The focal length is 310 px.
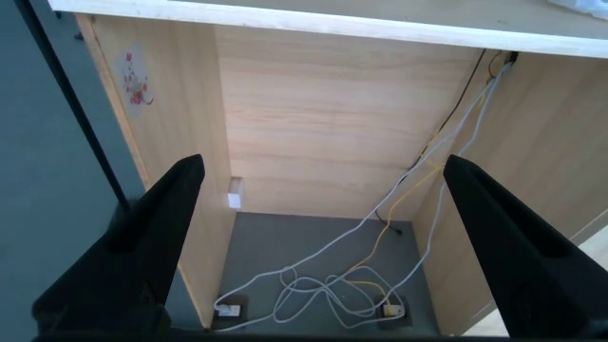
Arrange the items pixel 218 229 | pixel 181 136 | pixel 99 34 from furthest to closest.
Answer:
pixel 218 229
pixel 181 136
pixel 99 34

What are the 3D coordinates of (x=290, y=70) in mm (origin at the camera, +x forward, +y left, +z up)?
(870, 42, 294)

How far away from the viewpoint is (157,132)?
50.4cm

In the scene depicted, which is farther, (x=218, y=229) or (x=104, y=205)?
(x=104, y=205)

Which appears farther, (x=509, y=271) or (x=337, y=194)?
(x=337, y=194)

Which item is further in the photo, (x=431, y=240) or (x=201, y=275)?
(x=431, y=240)

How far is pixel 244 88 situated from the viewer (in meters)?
0.910

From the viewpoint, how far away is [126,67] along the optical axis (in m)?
0.402

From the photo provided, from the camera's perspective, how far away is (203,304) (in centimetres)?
90.6

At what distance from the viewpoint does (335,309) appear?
1.099 meters

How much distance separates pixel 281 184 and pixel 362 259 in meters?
0.418

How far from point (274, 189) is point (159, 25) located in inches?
30.63

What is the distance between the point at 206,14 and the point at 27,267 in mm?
1304

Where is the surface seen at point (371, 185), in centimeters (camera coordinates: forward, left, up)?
(119.4, -24.7, -2.8)

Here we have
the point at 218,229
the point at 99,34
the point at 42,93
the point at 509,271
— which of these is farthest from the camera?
the point at 42,93

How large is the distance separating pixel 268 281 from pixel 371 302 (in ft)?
1.216

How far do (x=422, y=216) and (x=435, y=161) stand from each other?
258 mm

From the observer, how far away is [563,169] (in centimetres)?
64.7

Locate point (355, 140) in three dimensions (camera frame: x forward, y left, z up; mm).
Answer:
(1041, -163, 124)

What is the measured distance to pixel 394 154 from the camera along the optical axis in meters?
1.082

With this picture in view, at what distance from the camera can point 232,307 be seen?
106.0 centimetres

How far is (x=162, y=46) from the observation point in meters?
0.506

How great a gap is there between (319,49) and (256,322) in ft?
2.829
